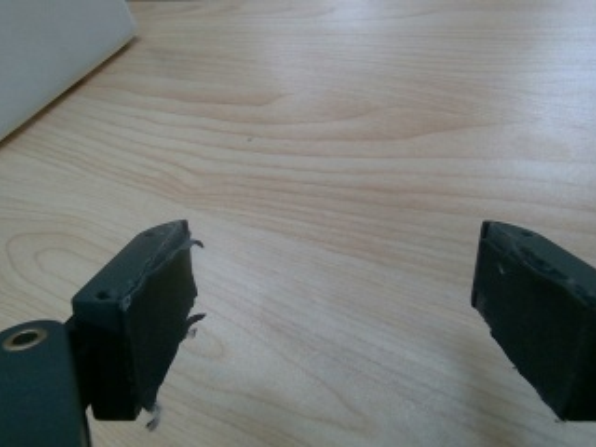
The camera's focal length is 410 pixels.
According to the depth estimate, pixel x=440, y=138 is 6.6 inches from the camera.
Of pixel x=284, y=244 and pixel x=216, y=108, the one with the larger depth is pixel x=216, y=108.
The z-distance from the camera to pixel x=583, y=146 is 5.9 inches.
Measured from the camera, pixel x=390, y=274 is 5.2 inches away.
